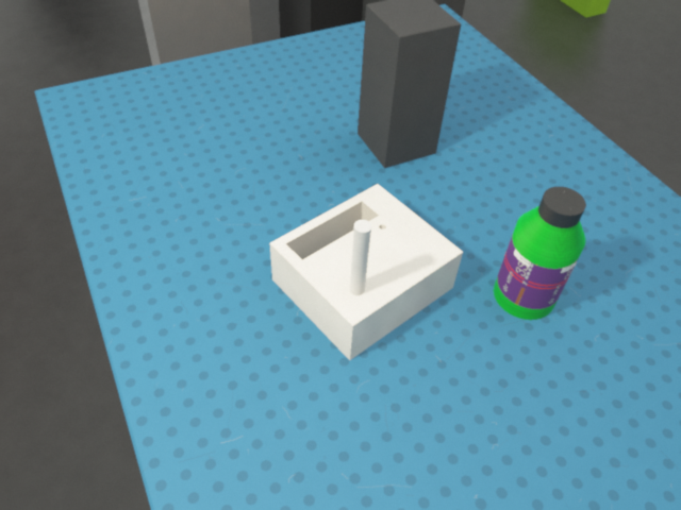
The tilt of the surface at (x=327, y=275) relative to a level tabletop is 0°.
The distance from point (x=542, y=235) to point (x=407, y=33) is 0.207 m.
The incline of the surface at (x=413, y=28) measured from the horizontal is 2°.
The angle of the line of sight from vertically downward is 42°.
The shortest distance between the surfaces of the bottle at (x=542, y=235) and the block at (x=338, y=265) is 0.034 m.
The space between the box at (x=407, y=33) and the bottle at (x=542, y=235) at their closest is 0.164 m.
